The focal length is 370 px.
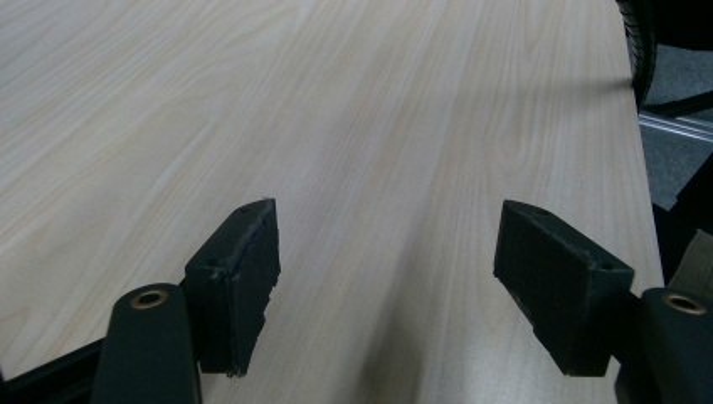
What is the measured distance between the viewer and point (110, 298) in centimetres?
14.2

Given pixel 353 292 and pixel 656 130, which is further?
pixel 656 130

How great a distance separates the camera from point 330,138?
0.642 feet

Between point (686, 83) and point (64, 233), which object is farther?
point (686, 83)

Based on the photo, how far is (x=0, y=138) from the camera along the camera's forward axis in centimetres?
18.5

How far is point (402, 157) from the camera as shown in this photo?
0.626 feet

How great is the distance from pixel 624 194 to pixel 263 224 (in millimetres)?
186

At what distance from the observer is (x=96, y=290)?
0.144m

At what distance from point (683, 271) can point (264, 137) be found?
29.2 cm

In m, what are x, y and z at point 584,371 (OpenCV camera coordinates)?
(0.047, 0.035, 0.074)

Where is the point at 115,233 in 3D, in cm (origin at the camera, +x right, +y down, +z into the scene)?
(-10.5, 1.3, 15.8)

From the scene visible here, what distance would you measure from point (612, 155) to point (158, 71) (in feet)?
0.876

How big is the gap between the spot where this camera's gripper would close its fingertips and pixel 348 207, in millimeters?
60

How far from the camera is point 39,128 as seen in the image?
0.622 feet

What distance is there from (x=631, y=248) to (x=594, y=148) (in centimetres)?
6.2

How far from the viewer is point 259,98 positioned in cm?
21.1

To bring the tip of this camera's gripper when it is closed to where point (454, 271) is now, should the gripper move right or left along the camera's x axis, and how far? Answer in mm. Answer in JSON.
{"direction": "right", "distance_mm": 32}

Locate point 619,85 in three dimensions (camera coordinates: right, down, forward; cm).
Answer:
(17.1, -7.6, 23.5)

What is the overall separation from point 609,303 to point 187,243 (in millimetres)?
150

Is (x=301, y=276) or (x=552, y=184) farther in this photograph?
(x=552, y=184)

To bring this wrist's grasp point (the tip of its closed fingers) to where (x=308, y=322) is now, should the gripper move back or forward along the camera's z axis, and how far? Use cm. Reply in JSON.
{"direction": "forward", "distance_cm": 2.7}

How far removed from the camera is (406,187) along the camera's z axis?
0.590 feet

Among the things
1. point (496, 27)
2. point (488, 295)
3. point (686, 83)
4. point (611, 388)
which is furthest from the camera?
point (686, 83)

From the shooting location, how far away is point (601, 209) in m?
0.178

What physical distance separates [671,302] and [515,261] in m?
0.033

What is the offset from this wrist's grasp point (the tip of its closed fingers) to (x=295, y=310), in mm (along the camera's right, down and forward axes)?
(-34, 35, 30)

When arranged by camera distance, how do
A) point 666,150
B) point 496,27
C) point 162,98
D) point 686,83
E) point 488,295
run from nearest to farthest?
point 488,295
point 162,98
point 496,27
point 666,150
point 686,83
